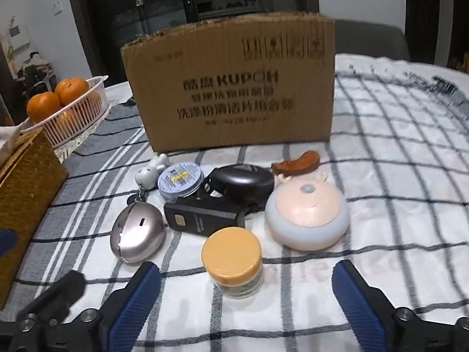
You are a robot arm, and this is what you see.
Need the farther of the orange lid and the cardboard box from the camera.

The cardboard box

